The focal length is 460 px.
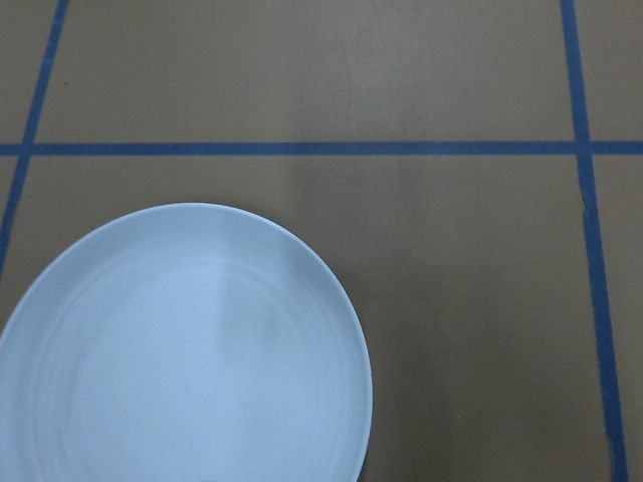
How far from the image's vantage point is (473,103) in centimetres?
33.0

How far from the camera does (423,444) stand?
276 millimetres

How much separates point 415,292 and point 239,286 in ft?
0.375

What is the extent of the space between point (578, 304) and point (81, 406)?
316 mm

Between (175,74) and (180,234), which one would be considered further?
(175,74)

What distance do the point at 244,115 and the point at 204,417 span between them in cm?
20.9

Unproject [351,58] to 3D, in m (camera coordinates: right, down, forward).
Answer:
(0.021, -0.135, 0.348)

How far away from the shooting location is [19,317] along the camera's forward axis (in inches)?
11.24

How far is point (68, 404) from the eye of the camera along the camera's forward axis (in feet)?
0.948

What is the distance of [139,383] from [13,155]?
203 millimetres

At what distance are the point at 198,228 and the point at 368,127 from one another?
13.8 cm

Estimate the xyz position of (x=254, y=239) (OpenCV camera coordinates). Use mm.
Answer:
(-44, 0, 297)

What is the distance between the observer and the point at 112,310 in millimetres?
303

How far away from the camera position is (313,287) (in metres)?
0.288

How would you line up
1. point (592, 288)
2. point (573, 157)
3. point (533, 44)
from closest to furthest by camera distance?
point (592, 288) → point (573, 157) → point (533, 44)

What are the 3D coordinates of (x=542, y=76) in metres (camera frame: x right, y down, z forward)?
(0.156, -0.116, 0.331)

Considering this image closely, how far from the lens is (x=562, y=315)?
11.32 inches

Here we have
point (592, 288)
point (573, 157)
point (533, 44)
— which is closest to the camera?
point (592, 288)

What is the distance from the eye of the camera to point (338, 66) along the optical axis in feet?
1.139

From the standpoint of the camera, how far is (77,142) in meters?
0.349

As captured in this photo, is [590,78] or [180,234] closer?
[180,234]

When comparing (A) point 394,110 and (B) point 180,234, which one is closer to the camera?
(B) point 180,234

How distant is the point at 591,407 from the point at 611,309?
60mm
